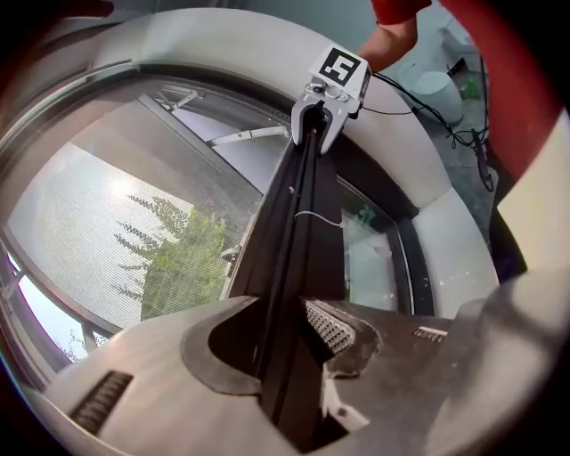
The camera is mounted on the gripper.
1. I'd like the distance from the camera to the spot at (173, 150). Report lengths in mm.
373 mm
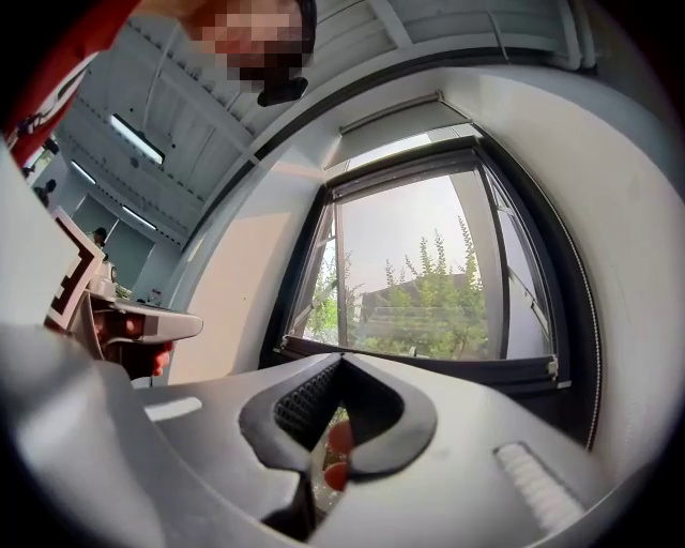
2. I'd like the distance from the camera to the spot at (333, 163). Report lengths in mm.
760 mm
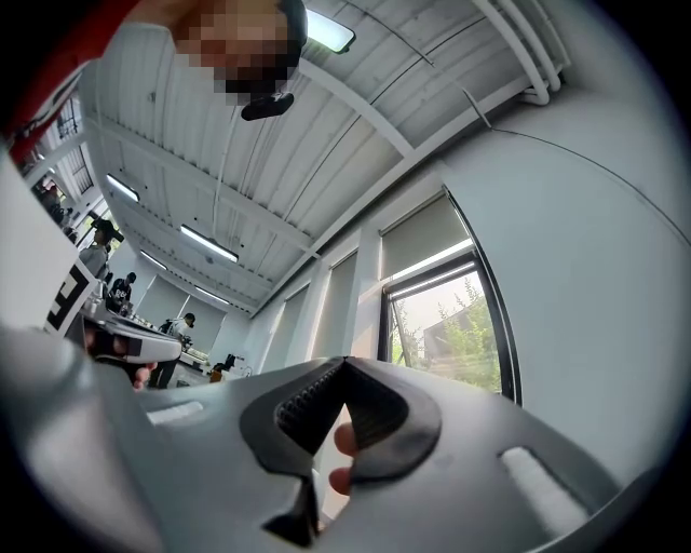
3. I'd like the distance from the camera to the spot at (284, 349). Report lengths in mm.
2344 mm
